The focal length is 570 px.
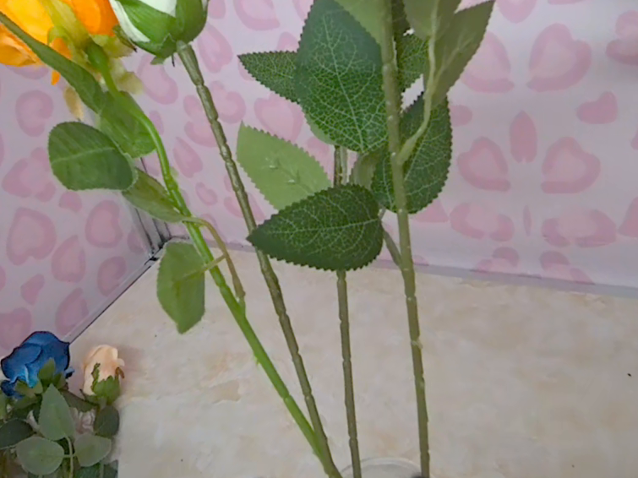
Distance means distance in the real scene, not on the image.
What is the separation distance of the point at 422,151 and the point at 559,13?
0.38 metres

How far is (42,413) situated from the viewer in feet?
1.86

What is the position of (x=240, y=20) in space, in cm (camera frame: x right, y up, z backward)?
(-9.6, 25.2, -67.8)

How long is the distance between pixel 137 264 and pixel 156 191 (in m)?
0.75

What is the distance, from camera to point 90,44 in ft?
0.86

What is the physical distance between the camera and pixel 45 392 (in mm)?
591

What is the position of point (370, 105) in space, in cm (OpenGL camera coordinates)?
(2.1, 5.2, -22.8)

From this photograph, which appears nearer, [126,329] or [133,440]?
[133,440]

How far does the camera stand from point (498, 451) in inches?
19.42

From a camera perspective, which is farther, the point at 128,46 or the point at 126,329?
the point at 126,329

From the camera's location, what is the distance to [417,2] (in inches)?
6.99

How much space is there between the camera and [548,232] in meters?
0.64

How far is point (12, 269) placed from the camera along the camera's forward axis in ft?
2.55

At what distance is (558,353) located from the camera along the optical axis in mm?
557

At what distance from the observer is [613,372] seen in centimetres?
52.6

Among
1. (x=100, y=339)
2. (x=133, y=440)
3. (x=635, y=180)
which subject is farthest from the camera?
(x=100, y=339)

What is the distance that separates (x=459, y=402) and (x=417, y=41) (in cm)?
38.5

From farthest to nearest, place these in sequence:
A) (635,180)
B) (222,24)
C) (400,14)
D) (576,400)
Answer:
(222,24) → (635,180) → (576,400) → (400,14)

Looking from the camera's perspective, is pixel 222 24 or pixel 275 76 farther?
pixel 222 24

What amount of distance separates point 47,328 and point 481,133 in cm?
64.4

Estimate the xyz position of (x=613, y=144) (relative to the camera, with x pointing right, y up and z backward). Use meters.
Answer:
(0.295, 0.089, -0.552)

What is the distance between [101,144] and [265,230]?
0.09 metres

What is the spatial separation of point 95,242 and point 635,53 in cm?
75.6
